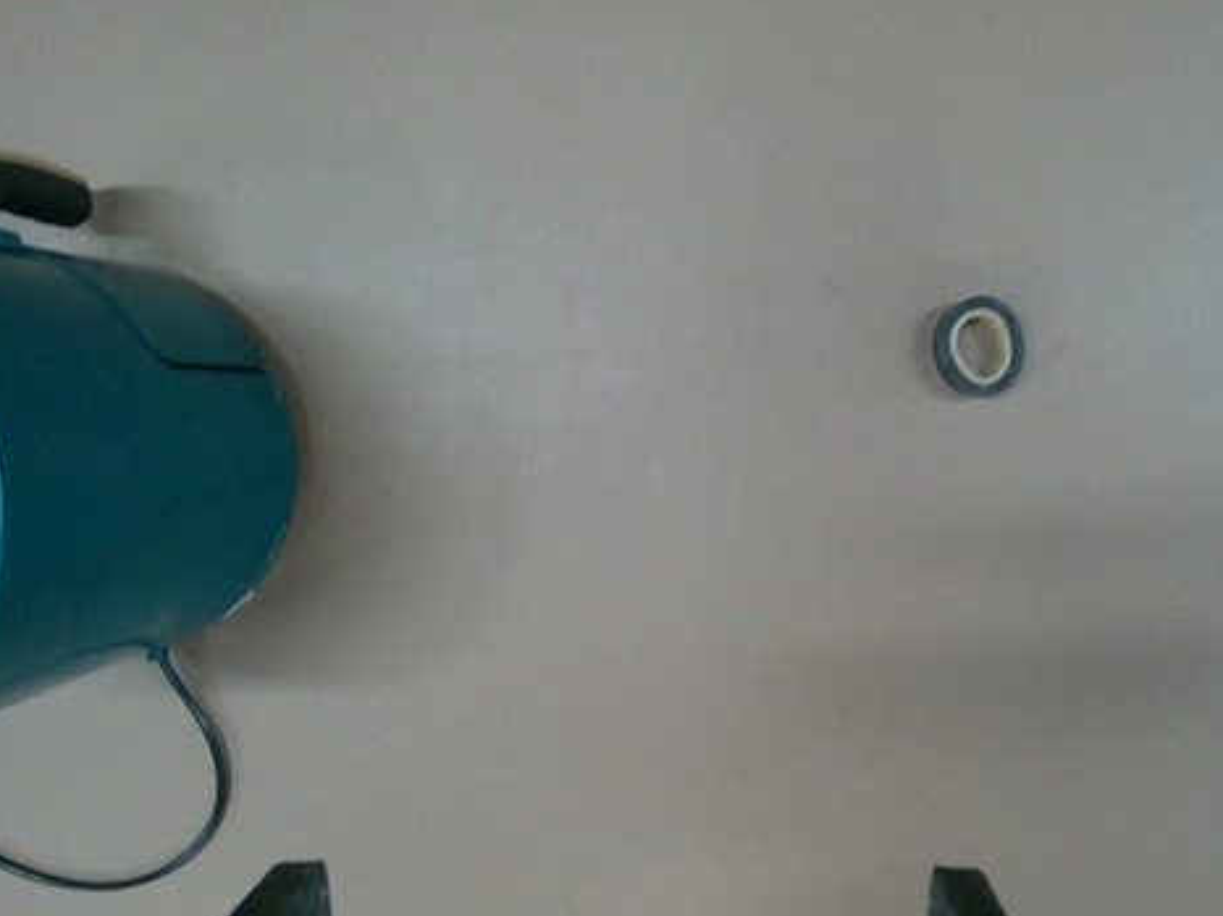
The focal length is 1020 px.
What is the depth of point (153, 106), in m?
0.589
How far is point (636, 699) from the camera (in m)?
0.627
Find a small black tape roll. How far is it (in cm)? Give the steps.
Position in the image: (985, 316)
Endpoints: (977, 297), (977, 395)
Size in pixels = 395 - 297 = 98 px
True size ~ 5.5 cm
Depth = focal length * true size / size in pixels = 1020 * 5.5 / 98 = 57.2 cm
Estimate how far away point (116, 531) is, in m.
0.430
